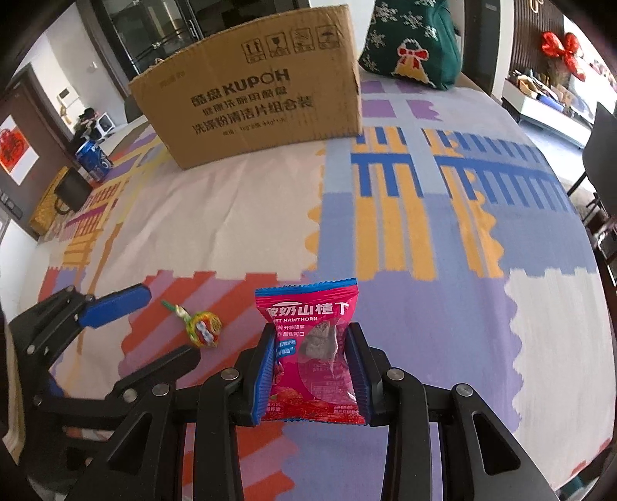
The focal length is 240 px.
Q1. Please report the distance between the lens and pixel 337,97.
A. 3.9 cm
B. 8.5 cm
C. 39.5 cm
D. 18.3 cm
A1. D. 18.3 cm

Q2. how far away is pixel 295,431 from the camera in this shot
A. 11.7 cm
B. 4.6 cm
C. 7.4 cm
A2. A. 11.7 cm

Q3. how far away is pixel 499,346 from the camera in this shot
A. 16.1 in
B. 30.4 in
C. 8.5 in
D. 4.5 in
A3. D. 4.5 in

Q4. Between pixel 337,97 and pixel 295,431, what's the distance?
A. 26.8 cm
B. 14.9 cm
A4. A. 26.8 cm

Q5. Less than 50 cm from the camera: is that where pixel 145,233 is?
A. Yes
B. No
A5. A. Yes

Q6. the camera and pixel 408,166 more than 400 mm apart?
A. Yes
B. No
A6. B. No

